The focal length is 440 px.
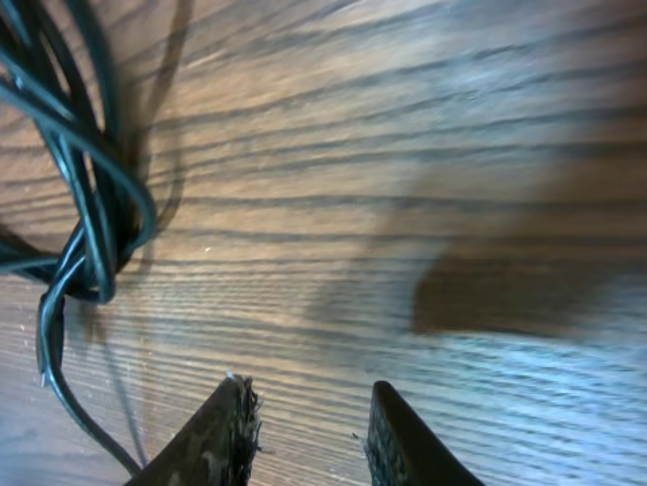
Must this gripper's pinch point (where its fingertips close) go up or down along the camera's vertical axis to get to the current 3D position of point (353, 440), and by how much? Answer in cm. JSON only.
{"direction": "down", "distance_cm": 2.6}

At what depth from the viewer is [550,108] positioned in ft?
0.244

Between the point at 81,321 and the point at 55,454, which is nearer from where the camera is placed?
the point at 81,321

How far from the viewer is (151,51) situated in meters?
0.108

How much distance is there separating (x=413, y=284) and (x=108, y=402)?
6.79 inches

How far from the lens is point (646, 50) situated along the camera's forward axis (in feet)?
0.215

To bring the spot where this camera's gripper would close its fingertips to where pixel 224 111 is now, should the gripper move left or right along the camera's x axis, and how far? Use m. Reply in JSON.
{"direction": "left", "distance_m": 0.022}

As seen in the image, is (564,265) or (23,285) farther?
(23,285)

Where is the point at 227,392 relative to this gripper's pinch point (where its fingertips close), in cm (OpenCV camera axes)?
(-1.7, -0.6, -1.1)

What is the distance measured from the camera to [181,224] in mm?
129

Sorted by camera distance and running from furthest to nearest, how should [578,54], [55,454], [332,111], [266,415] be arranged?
[55,454]
[266,415]
[332,111]
[578,54]

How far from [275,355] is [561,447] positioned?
0.255 ft

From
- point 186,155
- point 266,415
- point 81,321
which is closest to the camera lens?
point 186,155

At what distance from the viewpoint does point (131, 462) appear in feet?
0.703

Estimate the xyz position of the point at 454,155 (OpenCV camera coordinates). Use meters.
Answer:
(0.025, -0.017, 0.085)

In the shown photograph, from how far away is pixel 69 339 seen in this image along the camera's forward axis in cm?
19.5

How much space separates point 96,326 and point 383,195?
0.142 metres

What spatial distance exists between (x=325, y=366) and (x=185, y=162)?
0.227ft

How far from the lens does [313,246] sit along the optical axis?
11.0cm

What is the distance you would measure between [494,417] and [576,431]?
0.017m

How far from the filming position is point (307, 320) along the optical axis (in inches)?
4.76

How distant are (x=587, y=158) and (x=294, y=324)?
82mm

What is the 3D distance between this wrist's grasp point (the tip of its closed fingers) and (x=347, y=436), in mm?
47

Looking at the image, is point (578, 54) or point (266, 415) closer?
point (578, 54)

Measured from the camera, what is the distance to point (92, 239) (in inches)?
5.27

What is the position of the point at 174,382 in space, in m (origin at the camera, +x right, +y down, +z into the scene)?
(-0.058, 0.054, 0.168)

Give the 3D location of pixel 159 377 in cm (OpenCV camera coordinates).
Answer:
(-6.5, 5.3, 17.1)
